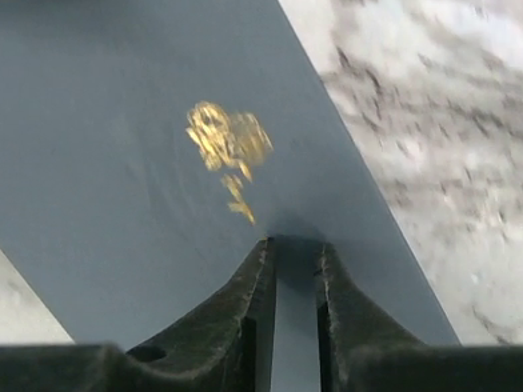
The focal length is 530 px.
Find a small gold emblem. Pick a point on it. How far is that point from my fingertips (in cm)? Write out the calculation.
Where the fingertips would meet: at (301, 256), depth ≈ 14.9 cm
Small gold emblem: at (232, 140), depth ≈ 14.3 cm
Forward = object depth - fingertip depth = 14.3 - 14.9 = -0.6 cm
Right of the fingertips ≈ -1.8 cm
Down from the fingertips ≈ -3.2 cm
Distance = √(forward² + right² + down²) = √((-0.6)² + (-1.8)² + (-3.2)²) = 3.7 cm
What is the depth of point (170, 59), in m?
0.14
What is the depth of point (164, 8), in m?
0.13
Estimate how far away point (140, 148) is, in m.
0.14
